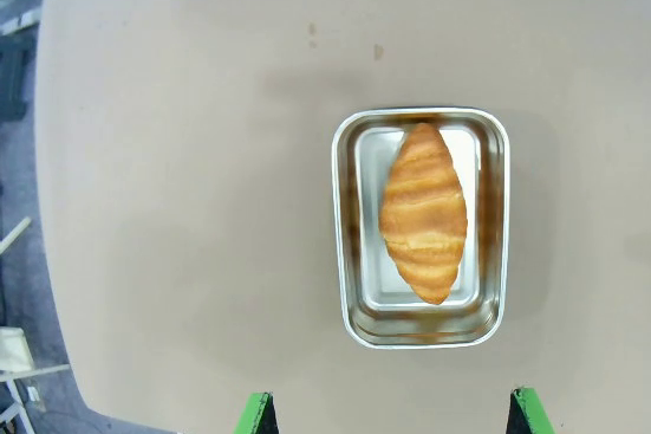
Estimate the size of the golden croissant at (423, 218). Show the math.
Real size ≈ 12.4 cm
Opposite edges: (411, 287), (440, 134)
Apparent size = √((440 − 411)² + (287 − 134)²) = 156 px
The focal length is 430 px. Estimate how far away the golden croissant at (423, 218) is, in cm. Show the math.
Depth = focal length × real size / apparent size = 430 × 12.4 / 156 = 34.2 cm
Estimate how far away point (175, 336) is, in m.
0.411
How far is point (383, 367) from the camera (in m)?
0.412
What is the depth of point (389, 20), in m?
0.303
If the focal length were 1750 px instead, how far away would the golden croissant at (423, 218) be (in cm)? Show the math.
Depth = focal length × real size / apparent size = 1750 × 12.4 / 156 = 139.1 cm
